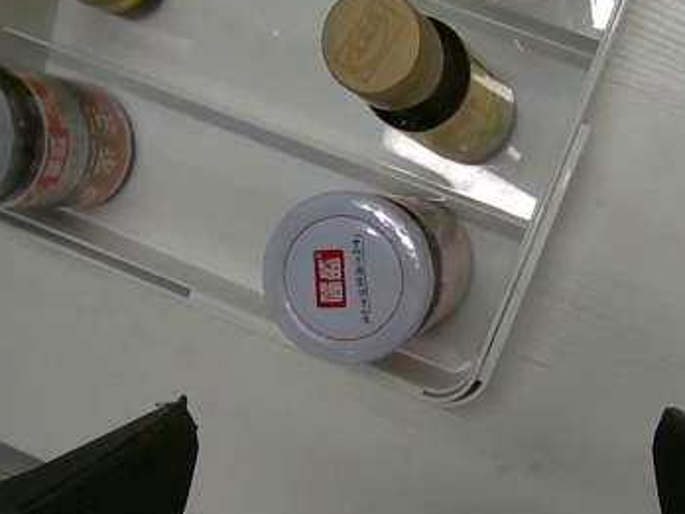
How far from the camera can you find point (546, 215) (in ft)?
1.03

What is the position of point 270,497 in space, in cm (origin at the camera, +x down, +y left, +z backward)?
(12.8, 3.8, -40.9)

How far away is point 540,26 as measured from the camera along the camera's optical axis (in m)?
0.34

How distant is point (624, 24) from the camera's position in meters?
0.34

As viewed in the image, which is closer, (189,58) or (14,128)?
(14,128)

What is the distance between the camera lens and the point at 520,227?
0.35 meters

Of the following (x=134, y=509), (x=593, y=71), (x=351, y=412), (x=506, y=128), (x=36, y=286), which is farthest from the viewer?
(x=36, y=286)

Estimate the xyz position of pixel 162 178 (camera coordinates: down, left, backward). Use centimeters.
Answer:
(-3.8, 8.8, -40.7)

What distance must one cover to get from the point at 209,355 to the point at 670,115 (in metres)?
0.26

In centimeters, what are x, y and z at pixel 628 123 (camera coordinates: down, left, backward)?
(-6.0, -12.8, -33.8)

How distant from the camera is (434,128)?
0.26 m

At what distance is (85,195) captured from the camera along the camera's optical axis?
39.3cm

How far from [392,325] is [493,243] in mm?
103

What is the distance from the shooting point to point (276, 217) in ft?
1.27

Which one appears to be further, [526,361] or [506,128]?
[526,361]

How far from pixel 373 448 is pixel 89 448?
0.925ft

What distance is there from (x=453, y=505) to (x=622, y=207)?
16.9 cm

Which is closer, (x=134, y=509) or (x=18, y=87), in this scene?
(x=134, y=509)

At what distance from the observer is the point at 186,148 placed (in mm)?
401

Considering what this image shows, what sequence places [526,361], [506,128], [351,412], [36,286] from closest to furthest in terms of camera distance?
[506,128]
[526,361]
[351,412]
[36,286]

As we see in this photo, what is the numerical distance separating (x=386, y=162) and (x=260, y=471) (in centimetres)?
17.5

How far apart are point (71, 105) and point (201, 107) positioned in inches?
2.30

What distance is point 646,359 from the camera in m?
0.34
